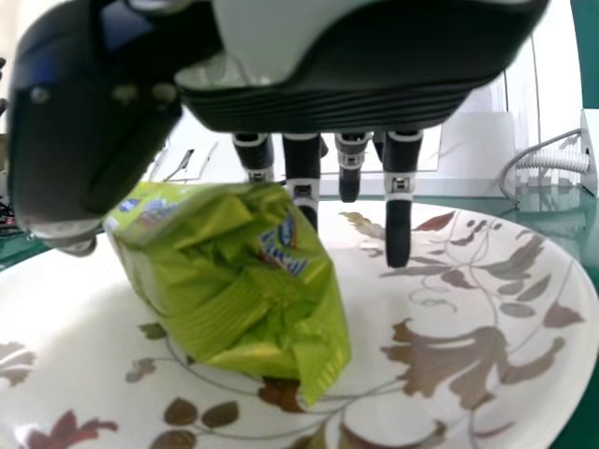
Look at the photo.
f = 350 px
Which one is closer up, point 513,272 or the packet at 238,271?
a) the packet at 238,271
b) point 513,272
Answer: a)
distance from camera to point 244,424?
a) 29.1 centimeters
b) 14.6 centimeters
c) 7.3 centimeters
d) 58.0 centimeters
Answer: c)
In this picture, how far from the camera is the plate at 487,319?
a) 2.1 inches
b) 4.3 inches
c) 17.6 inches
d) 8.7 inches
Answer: b)
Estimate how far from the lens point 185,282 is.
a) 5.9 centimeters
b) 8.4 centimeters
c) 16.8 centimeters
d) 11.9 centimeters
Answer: b)
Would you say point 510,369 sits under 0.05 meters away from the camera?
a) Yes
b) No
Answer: b)
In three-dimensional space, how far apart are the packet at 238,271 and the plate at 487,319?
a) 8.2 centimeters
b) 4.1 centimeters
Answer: a)
